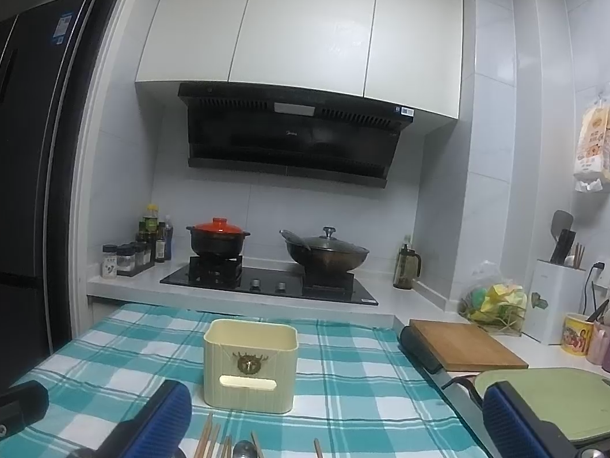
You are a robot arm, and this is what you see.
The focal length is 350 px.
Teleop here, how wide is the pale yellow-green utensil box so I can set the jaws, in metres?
0.155 m
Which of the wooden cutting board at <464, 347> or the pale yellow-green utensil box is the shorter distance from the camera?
the pale yellow-green utensil box
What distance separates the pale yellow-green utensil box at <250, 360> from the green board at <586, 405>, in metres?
0.637 m
